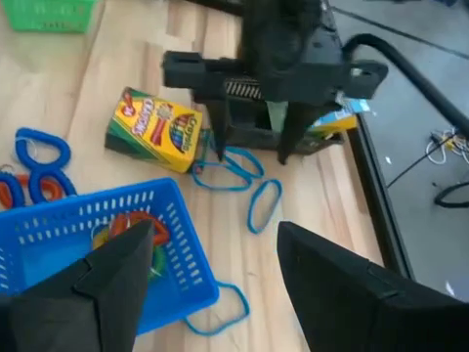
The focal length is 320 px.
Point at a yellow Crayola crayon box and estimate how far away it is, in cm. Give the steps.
Location: (153, 127)
Endpoints: (113, 116), (196, 144)
Size in the image = √((196 - 113)² + (144 - 116)²) = 88 px
True size ≈ 9.4 cm
Depth = focal length · true size / size in the image = 320 · 9.4 / 88 = 34.2 cm
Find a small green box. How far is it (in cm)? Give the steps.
Location: (34, 15)
Endpoints: (8, 16), (90, 16)
Size in the image = 90 - 8 = 82 px
True size ≈ 9.4 cm
Depth = focal length · true size / size in the image = 320 · 9.4 / 82 = 36.7 cm
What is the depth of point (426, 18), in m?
3.00
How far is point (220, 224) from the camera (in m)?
0.34
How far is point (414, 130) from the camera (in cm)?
201.6
